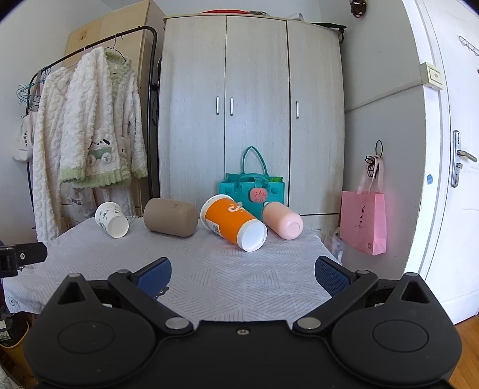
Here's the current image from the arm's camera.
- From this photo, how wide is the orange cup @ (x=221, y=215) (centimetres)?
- 6.7 cm
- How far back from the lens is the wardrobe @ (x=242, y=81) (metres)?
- 1.046 m
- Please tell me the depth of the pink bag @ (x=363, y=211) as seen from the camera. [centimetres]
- 91.0 cm
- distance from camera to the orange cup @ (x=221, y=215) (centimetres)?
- 43.5 cm
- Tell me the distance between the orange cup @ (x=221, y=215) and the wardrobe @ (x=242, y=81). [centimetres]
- 91.9 cm
